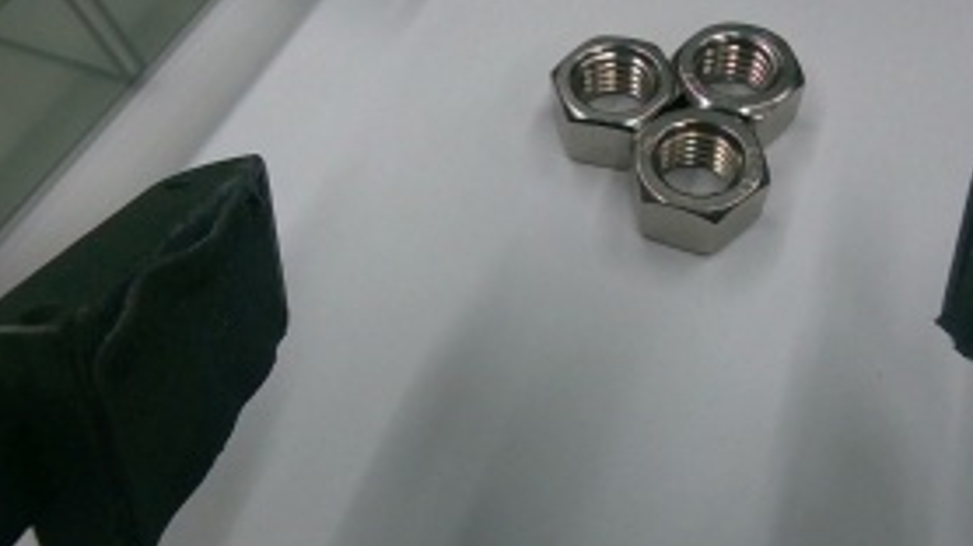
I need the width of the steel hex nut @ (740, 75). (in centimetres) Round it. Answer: 2 centimetres
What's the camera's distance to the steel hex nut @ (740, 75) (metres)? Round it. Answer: 0.14 metres
